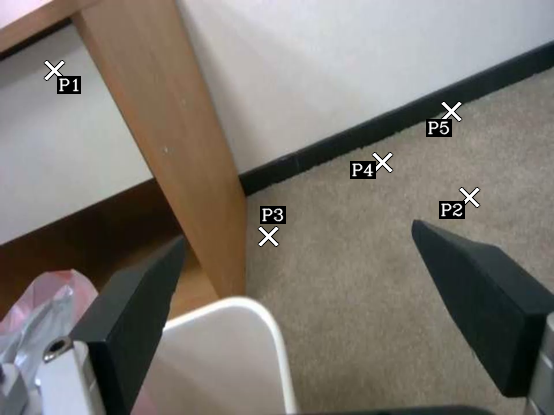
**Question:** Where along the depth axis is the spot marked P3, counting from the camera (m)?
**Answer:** 0.664

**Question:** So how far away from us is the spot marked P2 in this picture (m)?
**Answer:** 0.548

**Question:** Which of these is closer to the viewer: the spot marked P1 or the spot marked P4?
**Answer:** spot marked P1

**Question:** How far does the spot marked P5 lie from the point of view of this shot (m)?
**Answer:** 0.709

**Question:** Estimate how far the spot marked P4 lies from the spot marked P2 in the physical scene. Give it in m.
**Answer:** 0.198

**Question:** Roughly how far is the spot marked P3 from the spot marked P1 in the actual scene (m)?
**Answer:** 0.457

